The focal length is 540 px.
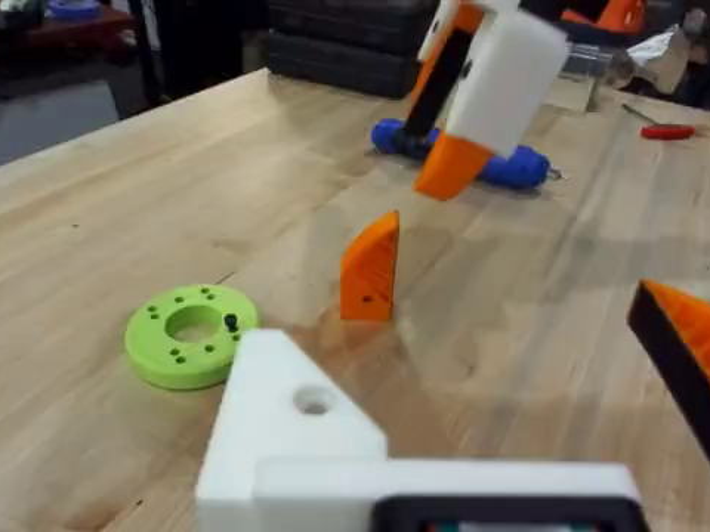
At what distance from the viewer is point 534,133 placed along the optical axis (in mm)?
721

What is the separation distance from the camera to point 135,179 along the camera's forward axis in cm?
57.7

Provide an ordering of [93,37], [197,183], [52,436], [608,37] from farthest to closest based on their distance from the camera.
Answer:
[93,37]
[608,37]
[197,183]
[52,436]

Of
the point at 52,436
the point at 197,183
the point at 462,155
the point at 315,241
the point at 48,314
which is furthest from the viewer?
the point at 197,183

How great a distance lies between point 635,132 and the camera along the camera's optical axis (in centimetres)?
74.1

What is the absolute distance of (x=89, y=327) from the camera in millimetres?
402

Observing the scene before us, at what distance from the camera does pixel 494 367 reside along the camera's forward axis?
0.381m

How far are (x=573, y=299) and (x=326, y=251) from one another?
0.218 metres

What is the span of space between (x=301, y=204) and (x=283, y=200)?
0.019m

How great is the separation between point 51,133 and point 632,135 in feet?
4.679

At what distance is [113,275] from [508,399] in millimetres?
324

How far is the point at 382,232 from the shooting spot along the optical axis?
0.368 m

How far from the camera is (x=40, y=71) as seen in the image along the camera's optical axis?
4.739 feet

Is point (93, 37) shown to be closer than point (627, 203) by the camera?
No

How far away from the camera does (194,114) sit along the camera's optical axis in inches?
28.49

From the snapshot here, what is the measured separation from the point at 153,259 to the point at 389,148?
303 millimetres

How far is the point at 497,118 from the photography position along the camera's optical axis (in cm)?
23.9

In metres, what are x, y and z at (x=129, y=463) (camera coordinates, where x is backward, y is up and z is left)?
(-0.315, -0.113, 0.129)

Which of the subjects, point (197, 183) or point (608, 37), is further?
point (608, 37)

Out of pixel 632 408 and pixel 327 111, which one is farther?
pixel 327 111

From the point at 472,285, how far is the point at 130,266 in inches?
11.31

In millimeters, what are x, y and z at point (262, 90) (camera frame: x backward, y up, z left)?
(-805, 258, 135)

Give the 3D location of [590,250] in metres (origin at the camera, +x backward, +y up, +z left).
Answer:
(-0.504, 0.015, -0.226)
